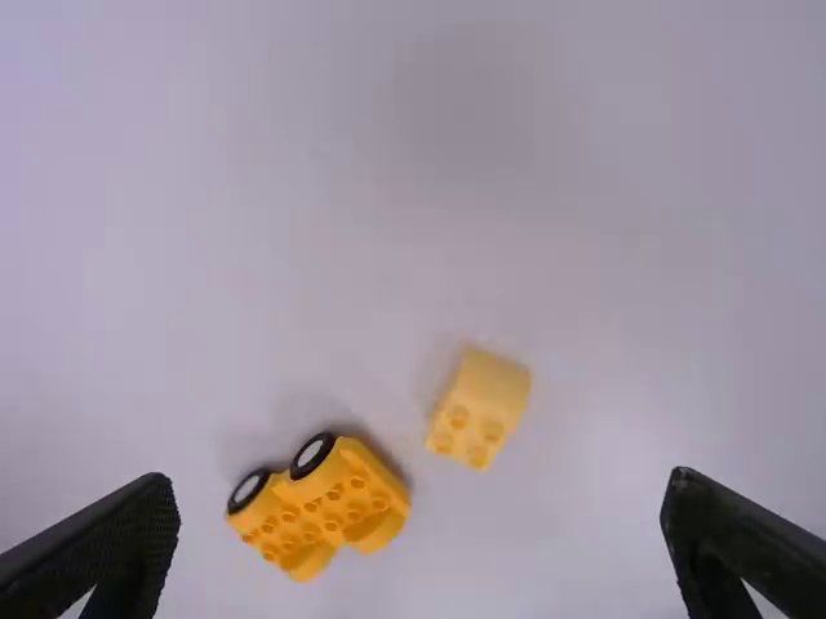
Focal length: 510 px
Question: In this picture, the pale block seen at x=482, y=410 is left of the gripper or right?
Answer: right

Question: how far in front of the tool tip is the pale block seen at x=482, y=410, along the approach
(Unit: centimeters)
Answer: 11.1 cm

